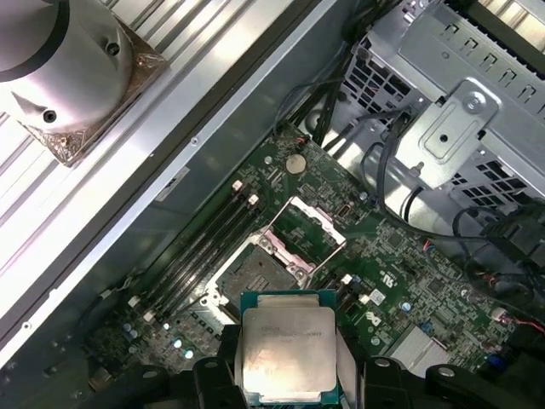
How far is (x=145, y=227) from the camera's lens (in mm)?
245

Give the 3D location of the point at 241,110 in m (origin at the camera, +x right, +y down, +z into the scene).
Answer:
(-0.018, -0.060, 0.207)

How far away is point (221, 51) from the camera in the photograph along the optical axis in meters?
0.372

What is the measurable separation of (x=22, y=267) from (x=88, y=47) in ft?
0.790

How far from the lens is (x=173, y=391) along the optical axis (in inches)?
4.11

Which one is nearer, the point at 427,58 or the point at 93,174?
the point at 427,58

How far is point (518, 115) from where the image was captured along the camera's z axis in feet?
0.837

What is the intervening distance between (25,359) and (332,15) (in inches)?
12.62

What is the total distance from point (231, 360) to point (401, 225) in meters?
0.249

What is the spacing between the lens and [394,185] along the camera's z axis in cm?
34.9

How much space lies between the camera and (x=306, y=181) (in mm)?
337

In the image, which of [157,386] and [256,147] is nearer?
[157,386]

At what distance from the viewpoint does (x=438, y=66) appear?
25.9cm

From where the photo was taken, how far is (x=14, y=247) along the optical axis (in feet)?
1.187

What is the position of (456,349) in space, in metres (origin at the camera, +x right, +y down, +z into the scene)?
(0.179, 0.136, 0.322)

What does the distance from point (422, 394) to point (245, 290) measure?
23.4 centimetres

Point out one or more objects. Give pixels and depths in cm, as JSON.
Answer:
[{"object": "cpu", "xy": [288, 354], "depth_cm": 15.2}]

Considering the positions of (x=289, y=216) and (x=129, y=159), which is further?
(x=129, y=159)
